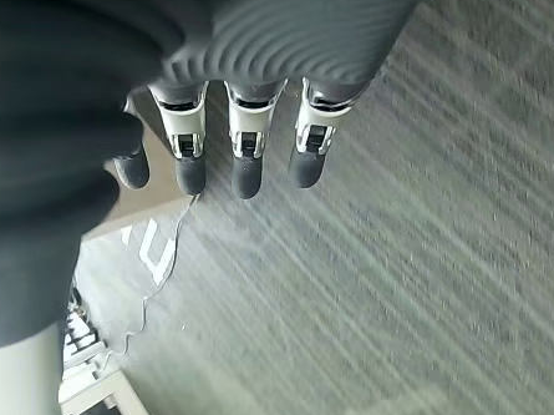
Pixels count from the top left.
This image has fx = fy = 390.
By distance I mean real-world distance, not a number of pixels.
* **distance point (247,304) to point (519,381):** 72 cm.
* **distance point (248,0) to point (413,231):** 81 cm.
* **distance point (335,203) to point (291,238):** 17 cm.
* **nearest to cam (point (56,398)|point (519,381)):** Point (56,398).
